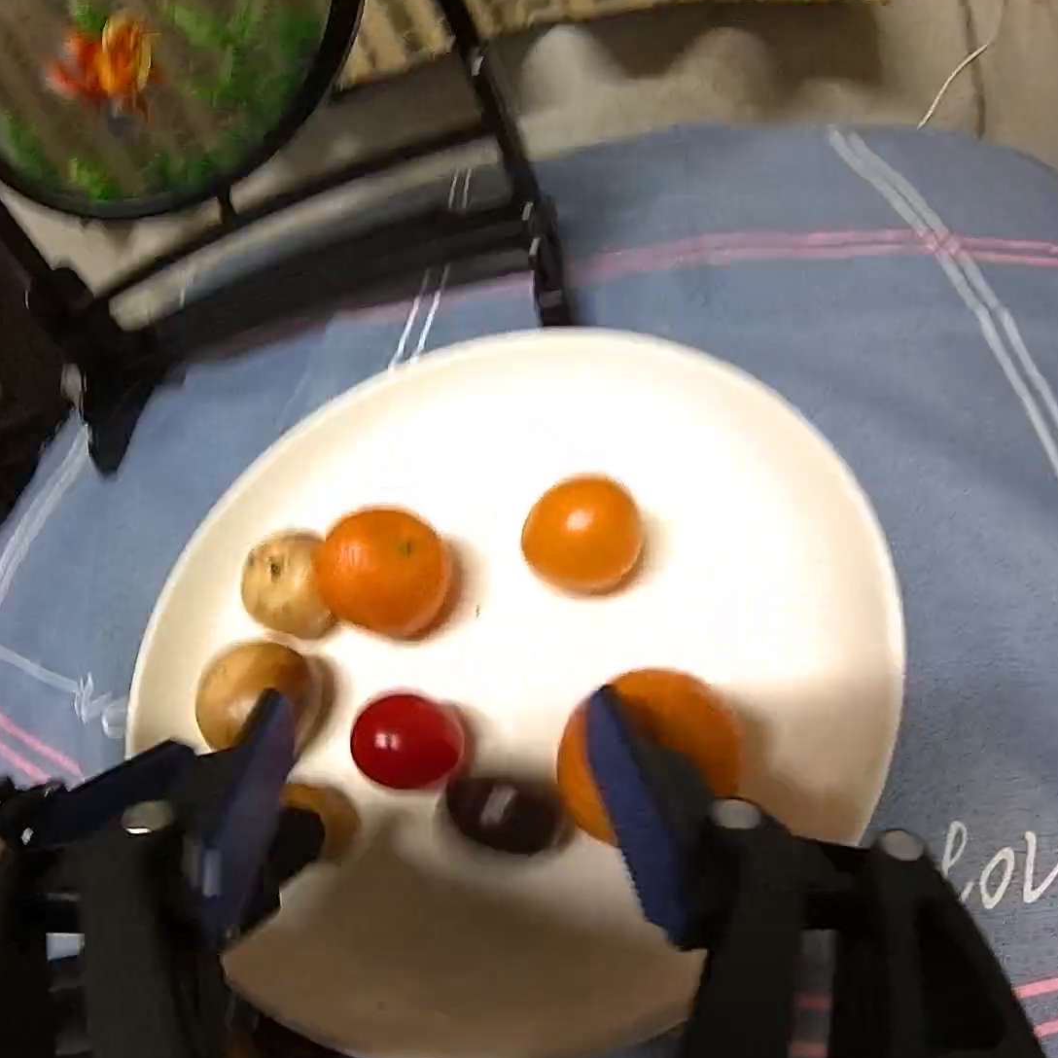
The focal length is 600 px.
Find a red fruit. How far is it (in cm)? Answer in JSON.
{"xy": [409, 739], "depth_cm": 15.6}
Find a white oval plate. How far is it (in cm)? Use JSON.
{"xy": [431, 955], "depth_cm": 13.8}
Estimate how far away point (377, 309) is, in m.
0.366
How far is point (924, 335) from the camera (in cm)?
18.1
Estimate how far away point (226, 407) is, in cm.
35.9
